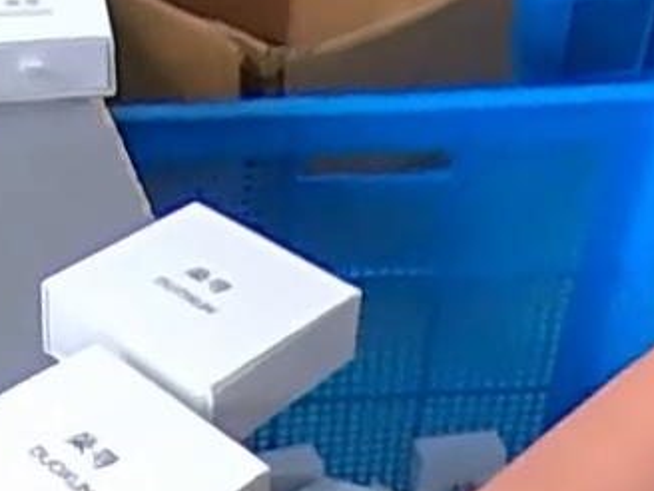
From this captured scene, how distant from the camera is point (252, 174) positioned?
48.87 inches

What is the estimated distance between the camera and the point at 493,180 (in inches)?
51.57

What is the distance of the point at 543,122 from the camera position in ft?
4.23

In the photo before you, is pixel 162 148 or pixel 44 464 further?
pixel 162 148

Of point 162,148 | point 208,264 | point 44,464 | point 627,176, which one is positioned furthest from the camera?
point 627,176

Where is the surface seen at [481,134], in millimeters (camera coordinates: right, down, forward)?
(142, -103, 1279)

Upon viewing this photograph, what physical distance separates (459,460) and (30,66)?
83.9cm

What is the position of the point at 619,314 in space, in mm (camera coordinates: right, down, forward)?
(299, 71, 1438)

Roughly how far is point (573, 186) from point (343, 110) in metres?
0.25

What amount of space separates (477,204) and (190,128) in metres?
0.29

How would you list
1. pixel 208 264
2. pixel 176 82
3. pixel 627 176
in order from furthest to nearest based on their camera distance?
pixel 176 82, pixel 627 176, pixel 208 264

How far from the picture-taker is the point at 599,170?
1.34 meters

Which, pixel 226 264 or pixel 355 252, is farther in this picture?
pixel 355 252

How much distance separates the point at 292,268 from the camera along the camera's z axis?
55.6cm

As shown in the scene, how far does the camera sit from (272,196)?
4.130 feet

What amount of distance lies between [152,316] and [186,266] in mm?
36

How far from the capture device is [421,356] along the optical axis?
1409 millimetres

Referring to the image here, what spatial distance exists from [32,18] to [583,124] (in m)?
0.68

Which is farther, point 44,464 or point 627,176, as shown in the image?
point 627,176

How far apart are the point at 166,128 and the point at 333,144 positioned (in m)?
0.16

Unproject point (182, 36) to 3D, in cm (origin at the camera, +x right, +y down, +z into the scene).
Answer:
(-18.1, -26.1, 166.7)

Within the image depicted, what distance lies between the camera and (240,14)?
2.29m

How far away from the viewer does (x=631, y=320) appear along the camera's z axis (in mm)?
1445
